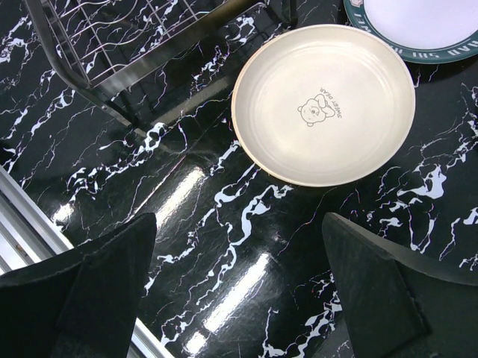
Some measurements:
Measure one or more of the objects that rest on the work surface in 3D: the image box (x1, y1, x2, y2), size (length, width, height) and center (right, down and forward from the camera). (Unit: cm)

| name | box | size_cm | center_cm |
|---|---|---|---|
| cream round plate | [232, 25, 415, 186] | [19.4, 19.1, 3.7] | [9.3, -8.7, 34.8] |

